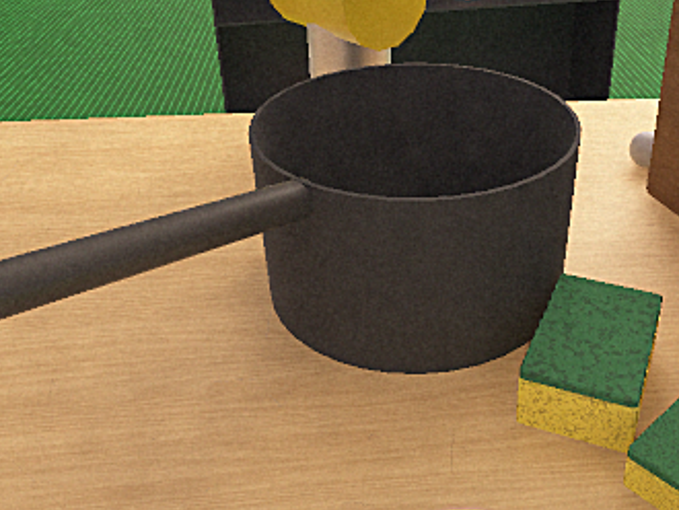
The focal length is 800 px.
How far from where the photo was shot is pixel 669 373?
1.472 feet

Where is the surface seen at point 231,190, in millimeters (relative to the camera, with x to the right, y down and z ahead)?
(-85, -53, 659)

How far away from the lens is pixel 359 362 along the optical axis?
47.0 centimetres

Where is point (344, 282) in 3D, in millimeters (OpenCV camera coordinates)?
(4, 14, 441)

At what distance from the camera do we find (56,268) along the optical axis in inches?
12.96

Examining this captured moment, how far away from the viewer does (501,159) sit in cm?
57.1

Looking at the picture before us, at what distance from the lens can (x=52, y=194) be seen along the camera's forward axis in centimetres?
66.8

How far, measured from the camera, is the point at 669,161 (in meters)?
0.582

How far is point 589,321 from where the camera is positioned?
1.422ft

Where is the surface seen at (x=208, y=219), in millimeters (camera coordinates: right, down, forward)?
(-59, -17, 378)

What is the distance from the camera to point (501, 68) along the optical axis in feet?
6.226

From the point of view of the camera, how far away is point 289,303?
48.8 centimetres
